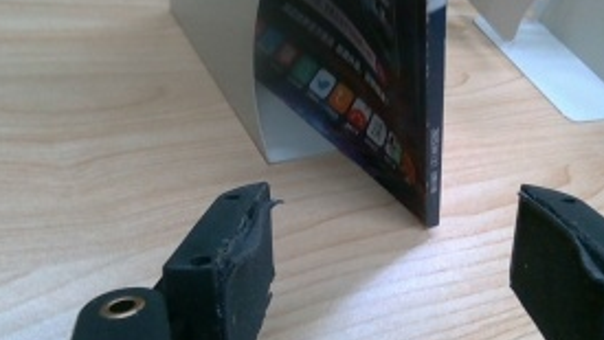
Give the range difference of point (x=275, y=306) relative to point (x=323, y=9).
-75 mm.
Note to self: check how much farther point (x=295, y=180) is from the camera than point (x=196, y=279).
158 mm.
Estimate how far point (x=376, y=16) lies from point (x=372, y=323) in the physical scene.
121 mm.
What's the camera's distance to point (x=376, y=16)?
188 mm.
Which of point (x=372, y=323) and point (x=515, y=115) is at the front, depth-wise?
Point (x=372, y=323).
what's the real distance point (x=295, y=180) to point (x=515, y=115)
180 mm.
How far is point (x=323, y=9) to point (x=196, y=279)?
213 mm.
